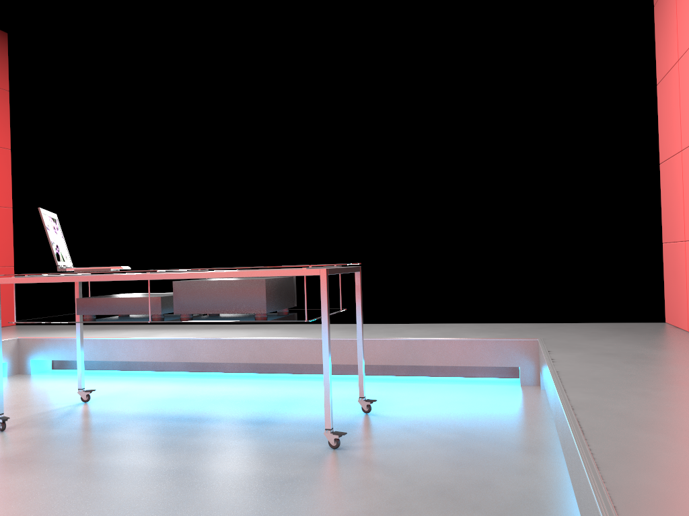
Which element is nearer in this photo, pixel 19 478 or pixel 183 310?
pixel 19 478

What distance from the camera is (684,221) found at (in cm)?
328

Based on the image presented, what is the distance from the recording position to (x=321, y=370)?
372cm

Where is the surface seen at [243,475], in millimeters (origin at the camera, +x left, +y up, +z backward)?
(336, -721, -1977)

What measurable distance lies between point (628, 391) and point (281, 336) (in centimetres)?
218

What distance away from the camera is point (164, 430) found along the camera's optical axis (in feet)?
8.39

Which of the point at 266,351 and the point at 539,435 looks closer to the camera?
the point at 539,435

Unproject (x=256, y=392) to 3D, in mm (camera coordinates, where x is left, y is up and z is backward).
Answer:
(485, -736, -3272)

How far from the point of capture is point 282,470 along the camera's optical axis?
2.01 metres

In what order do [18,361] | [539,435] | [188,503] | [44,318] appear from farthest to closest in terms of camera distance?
1. [18,361]
2. [44,318]
3. [539,435]
4. [188,503]

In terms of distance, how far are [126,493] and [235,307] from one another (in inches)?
33.8

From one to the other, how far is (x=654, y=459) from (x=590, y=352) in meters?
1.50

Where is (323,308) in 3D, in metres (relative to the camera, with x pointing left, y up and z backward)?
(0.08, -0.19, -2.23)

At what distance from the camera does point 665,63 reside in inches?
140

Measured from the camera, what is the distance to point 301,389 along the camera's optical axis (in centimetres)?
330

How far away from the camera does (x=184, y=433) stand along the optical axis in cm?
251

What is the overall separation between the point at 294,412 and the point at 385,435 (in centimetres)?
57

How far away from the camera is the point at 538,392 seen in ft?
9.96

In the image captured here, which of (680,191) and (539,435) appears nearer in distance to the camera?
(539,435)

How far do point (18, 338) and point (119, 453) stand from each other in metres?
2.31

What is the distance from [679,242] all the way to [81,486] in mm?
3225

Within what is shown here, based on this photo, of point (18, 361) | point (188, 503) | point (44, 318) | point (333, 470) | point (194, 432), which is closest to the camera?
point (188, 503)

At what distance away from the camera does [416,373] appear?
357 centimetres
